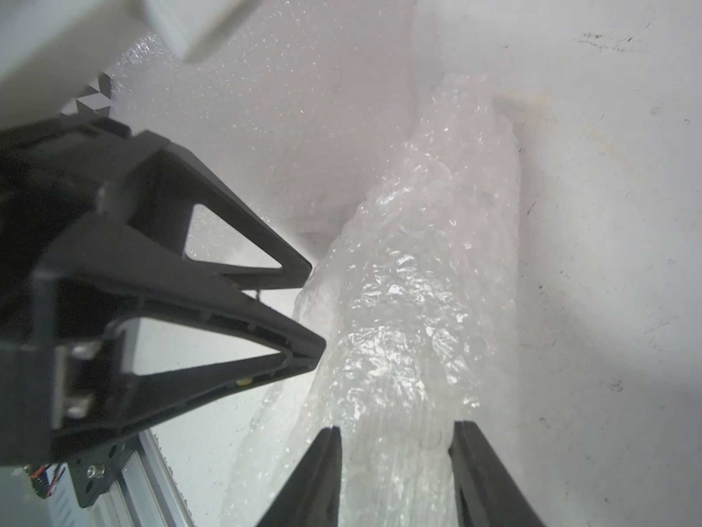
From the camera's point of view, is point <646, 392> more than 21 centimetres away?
no

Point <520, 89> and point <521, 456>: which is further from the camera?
point <520, 89>

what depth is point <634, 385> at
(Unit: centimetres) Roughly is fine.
13

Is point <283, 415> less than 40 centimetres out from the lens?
yes

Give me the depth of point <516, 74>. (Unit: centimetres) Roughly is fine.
19

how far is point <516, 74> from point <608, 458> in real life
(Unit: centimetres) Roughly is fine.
21

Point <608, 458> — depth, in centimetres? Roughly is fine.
12

